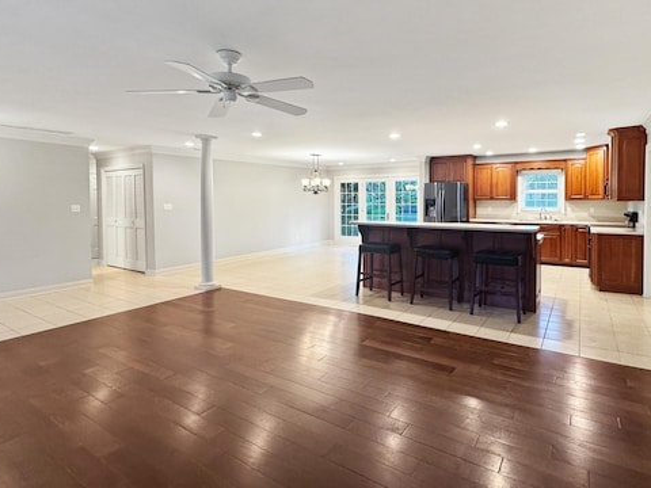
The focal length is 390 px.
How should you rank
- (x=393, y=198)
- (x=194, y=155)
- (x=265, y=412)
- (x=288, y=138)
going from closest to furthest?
(x=265, y=412) → (x=288, y=138) → (x=194, y=155) → (x=393, y=198)

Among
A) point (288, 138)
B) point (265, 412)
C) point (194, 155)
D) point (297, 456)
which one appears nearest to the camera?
point (297, 456)

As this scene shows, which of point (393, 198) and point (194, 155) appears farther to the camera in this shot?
point (393, 198)

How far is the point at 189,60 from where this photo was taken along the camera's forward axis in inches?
118

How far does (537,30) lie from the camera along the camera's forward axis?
2.36 m

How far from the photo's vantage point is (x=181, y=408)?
8.66ft

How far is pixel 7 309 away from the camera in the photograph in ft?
17.5

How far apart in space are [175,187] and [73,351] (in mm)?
4698

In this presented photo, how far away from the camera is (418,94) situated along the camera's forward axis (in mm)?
3770

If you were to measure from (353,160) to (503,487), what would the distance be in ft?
28.7

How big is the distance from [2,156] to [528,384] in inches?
280

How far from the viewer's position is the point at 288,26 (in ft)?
7.85

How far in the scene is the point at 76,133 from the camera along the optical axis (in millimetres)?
6065

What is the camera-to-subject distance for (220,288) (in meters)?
6.36

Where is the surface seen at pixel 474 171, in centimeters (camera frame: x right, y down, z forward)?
(335, -163, 858)

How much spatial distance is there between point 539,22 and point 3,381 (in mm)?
4529

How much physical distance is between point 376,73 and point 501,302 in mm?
3248

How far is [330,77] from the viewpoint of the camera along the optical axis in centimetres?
334

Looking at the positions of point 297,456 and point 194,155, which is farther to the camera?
point 194,155

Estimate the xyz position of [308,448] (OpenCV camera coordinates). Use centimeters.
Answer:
(-9, 113, 217)

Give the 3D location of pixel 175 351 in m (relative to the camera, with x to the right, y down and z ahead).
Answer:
(-1.37, 0.99, 3.67)

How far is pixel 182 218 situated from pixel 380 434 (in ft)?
22.2
